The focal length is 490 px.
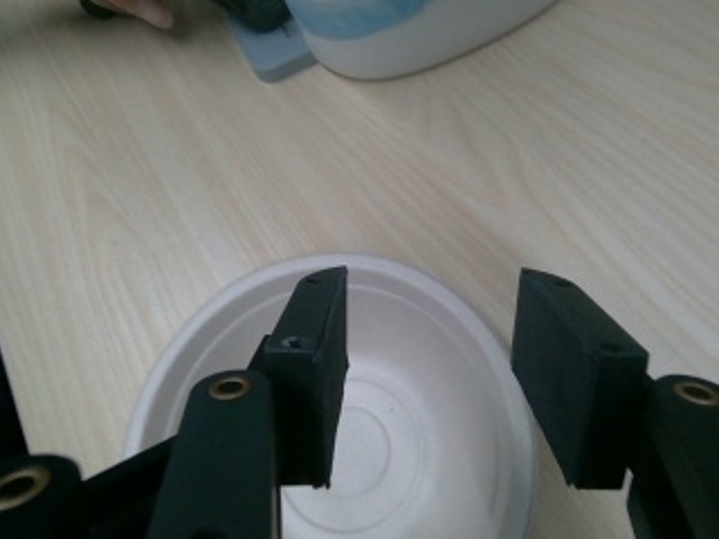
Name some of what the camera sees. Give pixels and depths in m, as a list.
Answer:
- bowl (403,432): 0.193 m

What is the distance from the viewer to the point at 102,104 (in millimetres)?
306

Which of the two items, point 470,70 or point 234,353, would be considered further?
point 470,70

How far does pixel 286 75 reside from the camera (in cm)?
28.7

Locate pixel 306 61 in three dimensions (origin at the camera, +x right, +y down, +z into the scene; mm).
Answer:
(-30, -121, 285)

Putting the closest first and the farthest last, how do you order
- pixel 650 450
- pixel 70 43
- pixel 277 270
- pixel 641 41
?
1. pixel 650 450
2. pixel 277 270
3. pixel 641 41
4. pixel 70 43

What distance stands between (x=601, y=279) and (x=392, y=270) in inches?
3.79

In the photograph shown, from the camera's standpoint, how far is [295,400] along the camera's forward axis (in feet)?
0.244

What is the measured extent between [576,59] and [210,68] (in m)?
0.213

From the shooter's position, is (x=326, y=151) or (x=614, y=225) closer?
(x=614, y=225)

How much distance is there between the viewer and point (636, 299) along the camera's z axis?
0.650ft

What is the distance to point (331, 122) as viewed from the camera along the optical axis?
0.879 ft

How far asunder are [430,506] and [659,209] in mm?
162

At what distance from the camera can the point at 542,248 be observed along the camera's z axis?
21.5 cm

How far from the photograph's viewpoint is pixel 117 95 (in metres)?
0.307

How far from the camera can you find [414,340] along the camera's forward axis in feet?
0.604

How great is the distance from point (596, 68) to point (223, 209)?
0.210 m

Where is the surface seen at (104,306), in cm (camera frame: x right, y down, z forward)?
(-12.4, 1.8, 24.4)
